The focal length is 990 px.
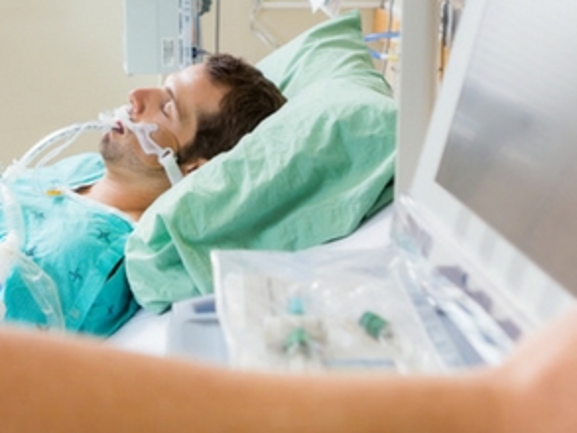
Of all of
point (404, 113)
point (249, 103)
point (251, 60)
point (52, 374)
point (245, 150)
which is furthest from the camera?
point (251, 60)

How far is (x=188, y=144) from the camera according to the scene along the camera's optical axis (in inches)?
88.7

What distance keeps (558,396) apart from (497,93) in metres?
0.41

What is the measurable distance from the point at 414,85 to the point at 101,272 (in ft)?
2.97

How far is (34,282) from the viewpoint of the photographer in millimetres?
1598

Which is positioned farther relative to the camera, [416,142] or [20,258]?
[20,258]

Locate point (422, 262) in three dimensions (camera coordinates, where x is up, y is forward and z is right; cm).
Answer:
(-4, 79, 10)

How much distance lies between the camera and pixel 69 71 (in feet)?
10.9

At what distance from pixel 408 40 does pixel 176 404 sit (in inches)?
24.3

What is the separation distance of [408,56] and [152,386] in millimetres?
610

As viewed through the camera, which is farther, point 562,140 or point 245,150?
point 245,150

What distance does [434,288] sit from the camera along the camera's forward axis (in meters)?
0.74

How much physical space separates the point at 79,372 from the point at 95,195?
1.94 meters

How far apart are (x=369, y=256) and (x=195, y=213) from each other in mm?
618

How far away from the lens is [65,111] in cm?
334

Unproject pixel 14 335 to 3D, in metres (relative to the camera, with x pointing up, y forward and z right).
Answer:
(-0.04, 0.35, -0.10)

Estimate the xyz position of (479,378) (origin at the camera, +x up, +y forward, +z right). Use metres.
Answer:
(-0.06, 0.39, 0.07)

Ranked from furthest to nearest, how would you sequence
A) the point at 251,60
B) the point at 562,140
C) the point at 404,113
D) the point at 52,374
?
the point at 251,60 > the point at 404,113 > the point at 562,140 > the point at 52,374

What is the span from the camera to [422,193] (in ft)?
2.72

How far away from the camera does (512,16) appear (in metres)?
0.76

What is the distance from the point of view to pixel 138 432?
0.34 m

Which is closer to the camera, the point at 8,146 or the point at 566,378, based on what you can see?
the point at 566,378

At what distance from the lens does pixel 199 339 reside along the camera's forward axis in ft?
2.40
